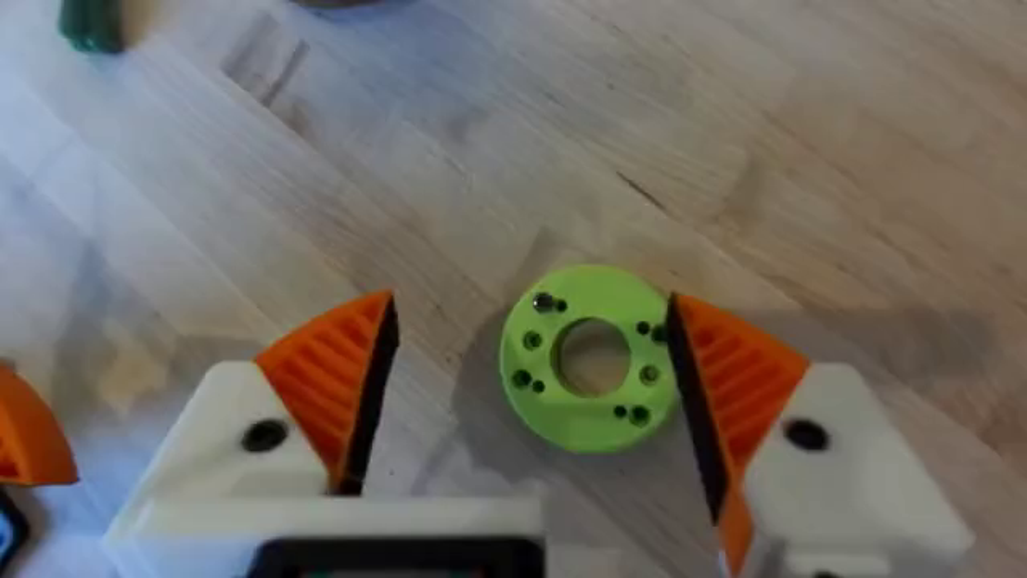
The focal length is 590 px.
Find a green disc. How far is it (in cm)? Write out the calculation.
Position in the image: (586, 291)
Edge pixels: (576, 267), (596, 451)
Span in pixels = sqrt((596 - 576)^2 + (451 - 267)^2) = 185 px
Physical span: about 8.7 cm
Distance from the camera = focal length * physical span / span in pixels = 590 * 8.7 / 185 = 27.7 cm
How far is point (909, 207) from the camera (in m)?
0.272
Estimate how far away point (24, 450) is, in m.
0.183
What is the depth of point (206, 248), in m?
0.349
